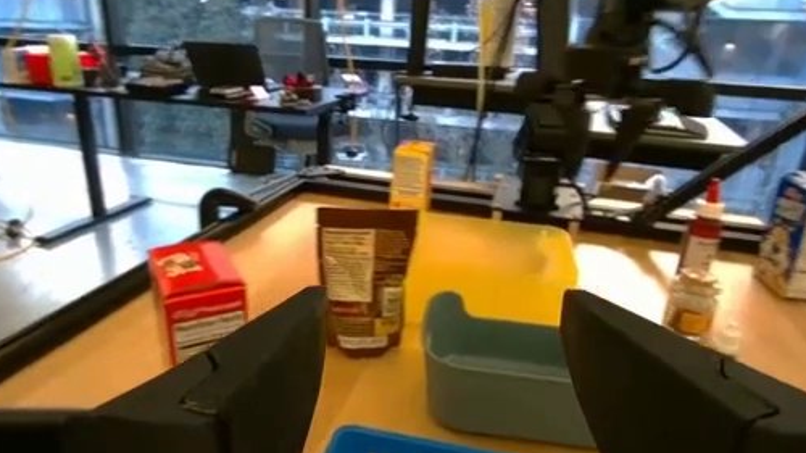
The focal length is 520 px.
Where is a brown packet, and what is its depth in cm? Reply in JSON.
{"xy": [366, 236], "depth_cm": 40.1}
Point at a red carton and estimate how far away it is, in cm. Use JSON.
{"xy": [194, 276], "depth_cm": 28.1}
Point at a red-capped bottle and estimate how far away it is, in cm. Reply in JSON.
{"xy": [700, 244], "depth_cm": 56.9}
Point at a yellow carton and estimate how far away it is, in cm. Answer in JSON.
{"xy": [413, 155], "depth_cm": 59.8}
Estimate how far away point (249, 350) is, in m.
0.075
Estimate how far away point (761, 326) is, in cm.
50.8
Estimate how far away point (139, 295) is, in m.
0.502
